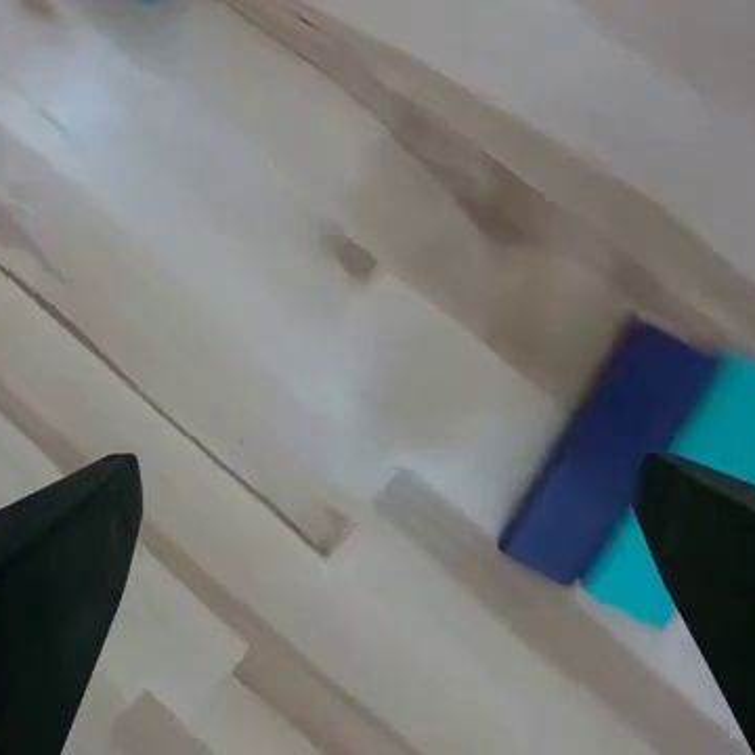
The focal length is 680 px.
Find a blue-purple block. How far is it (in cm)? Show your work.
Location: (653, 380)
Edge pixels: (539, 571), (677, 341)
Apparent size = sqrt((677 - 539)**2 + (571 - 341)**2) = 268 px
Real size ~ 7.4 cm
Distance from the camera = focal length * real size / apparent size = 680 * 7.4 / 268 = 18.8 cm
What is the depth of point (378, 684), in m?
0.224
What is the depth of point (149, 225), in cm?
23.0
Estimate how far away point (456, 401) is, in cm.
20.7
